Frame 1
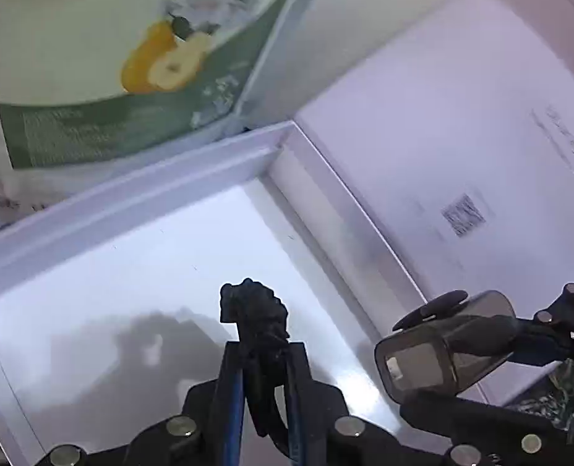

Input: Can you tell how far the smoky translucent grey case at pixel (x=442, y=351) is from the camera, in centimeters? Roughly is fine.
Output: 12
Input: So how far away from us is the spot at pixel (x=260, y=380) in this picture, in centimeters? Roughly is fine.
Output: 11
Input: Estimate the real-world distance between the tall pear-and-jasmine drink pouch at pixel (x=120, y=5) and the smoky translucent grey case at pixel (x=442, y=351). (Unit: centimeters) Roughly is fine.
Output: 16
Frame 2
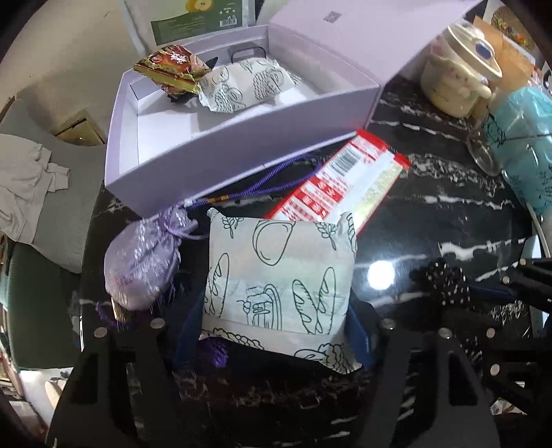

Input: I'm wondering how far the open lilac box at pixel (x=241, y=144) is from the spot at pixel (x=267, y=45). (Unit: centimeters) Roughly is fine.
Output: 25
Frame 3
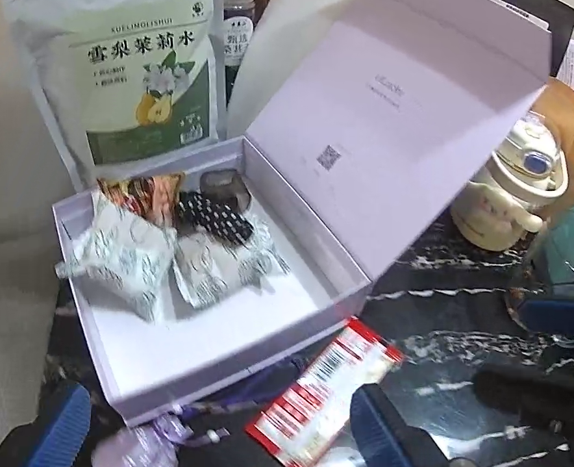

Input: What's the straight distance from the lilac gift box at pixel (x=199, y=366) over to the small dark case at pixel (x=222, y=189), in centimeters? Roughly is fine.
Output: 21
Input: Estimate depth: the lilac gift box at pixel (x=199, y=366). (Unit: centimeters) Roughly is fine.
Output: 26
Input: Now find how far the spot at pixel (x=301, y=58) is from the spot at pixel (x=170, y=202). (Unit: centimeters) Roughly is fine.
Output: 21
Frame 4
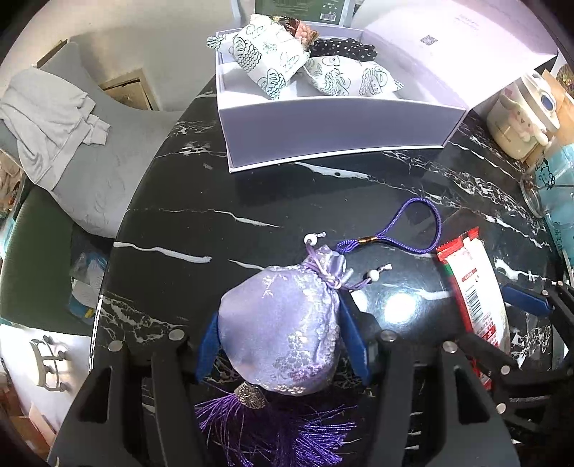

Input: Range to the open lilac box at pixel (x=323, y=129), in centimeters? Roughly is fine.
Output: 14
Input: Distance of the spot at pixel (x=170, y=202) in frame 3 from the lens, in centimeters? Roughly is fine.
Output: 38
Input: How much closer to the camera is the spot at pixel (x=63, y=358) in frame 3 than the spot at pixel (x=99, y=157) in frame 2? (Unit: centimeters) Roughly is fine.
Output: 24
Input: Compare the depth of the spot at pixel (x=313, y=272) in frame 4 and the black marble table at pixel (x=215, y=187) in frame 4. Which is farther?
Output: black marble table at pixel (x=215, y=187) in frame 4
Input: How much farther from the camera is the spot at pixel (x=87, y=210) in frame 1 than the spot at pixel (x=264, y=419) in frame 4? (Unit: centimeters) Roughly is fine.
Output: 8
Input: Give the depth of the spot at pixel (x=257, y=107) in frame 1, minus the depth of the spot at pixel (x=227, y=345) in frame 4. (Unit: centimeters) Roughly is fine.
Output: 16
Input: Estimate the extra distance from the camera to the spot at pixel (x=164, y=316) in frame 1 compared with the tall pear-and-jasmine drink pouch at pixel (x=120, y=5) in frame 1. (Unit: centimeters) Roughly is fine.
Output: 10
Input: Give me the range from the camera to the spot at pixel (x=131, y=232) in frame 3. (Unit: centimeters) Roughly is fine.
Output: 33
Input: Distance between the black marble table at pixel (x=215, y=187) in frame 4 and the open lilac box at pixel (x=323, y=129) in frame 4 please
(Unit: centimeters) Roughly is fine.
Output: 9
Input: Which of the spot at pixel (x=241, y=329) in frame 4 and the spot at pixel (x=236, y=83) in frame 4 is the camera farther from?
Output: spot at pixel (x=236, y=83) in frame 4
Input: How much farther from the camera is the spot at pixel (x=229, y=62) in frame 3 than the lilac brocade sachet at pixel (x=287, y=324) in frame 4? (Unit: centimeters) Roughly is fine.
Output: 39
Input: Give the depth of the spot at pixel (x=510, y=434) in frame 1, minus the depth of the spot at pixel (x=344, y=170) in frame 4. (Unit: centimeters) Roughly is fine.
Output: -8
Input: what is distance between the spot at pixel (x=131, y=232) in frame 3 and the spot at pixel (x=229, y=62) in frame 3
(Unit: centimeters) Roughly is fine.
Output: 27
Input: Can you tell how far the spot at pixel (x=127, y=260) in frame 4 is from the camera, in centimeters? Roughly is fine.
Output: 14
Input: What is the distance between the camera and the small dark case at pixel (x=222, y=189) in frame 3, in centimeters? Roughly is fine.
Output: 41
